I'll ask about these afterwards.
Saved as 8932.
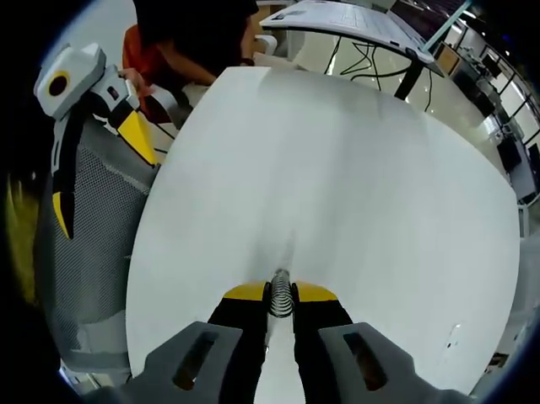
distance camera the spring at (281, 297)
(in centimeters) Approx. 9.7 cm.
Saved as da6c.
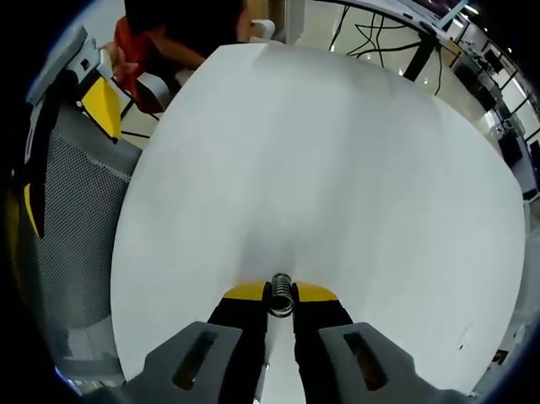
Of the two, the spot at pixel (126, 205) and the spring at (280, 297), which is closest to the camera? The spring at (280, 297).
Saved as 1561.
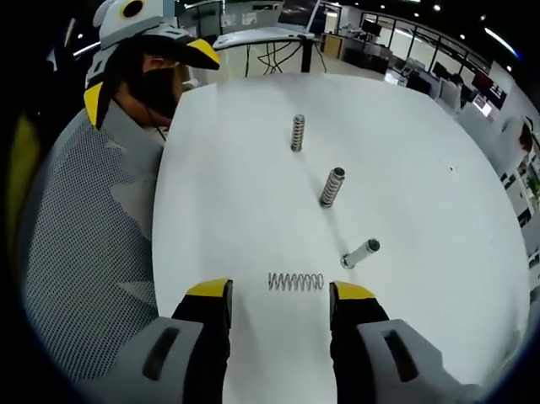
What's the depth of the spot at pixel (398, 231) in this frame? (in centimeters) Approx. 18.9 cm.
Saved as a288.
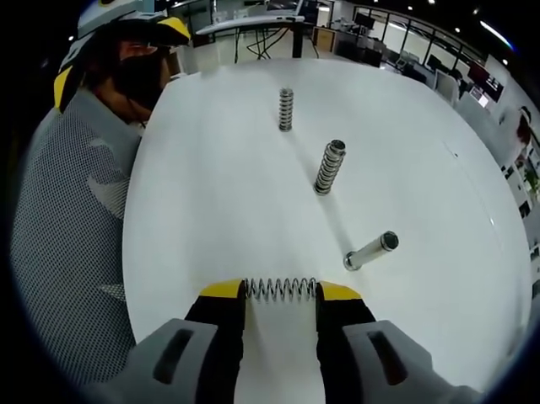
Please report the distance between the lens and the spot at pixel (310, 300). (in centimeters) Approx. 12.1 cm.
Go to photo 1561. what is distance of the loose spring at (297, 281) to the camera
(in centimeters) Approx. 16.3 cm.
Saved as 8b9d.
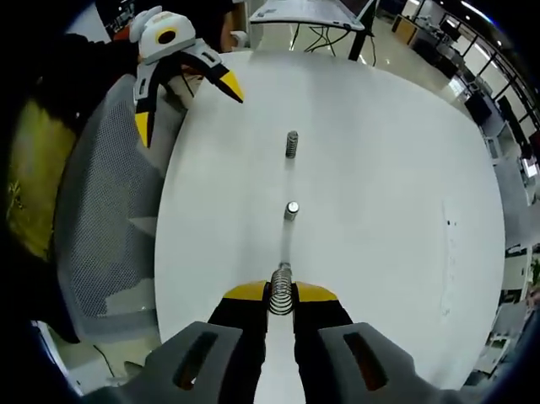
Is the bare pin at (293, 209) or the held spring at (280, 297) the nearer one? The held spring.
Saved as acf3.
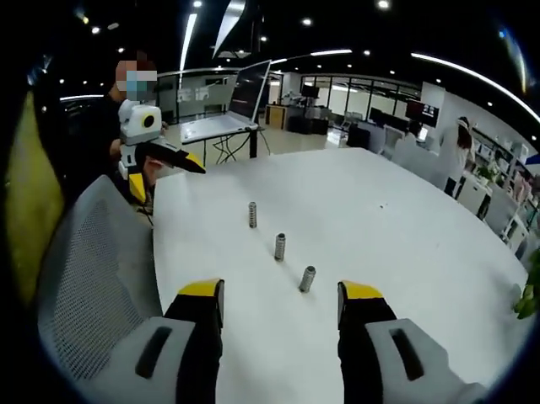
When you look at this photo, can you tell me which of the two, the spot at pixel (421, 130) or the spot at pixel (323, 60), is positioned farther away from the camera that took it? The spot at pixel (323, 60).
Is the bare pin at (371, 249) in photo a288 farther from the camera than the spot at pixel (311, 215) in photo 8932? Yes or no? No.
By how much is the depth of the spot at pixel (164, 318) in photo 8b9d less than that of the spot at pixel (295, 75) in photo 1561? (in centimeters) 23.5 cm.
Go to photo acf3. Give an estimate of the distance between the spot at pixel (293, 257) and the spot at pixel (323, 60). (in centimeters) Approx. 655.0 cm.
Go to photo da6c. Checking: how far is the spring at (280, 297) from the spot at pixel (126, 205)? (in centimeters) Approx. 22.0 cm.
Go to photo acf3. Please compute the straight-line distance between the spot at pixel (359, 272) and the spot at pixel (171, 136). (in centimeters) Approx. 477.3 cm.
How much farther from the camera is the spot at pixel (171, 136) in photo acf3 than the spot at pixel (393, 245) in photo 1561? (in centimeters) 350.2 cm.
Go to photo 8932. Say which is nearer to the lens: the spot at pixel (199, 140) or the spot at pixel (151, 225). The spot at pixel (151, 225).
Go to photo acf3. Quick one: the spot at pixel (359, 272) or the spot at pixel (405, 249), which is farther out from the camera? The spot at pixel (405, 249).
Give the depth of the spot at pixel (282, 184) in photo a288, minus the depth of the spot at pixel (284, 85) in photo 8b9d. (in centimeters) -15.3 cm.
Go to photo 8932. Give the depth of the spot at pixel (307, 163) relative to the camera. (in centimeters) Approx. 22.8 cm.
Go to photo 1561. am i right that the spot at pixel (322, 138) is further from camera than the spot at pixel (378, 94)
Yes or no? No.
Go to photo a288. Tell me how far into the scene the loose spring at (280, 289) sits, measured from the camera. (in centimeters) Approx. 12.5 cm.
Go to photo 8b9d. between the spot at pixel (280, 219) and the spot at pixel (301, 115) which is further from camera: The spot at pixel (301, 115).
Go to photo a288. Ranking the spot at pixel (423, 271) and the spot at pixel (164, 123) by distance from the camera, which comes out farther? The spot at pixel (164, 123).
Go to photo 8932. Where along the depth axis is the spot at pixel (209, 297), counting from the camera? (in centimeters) Approx. 18.5 cm.
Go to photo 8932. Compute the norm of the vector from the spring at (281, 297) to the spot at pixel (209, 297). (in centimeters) Approx. 13.3 cm.
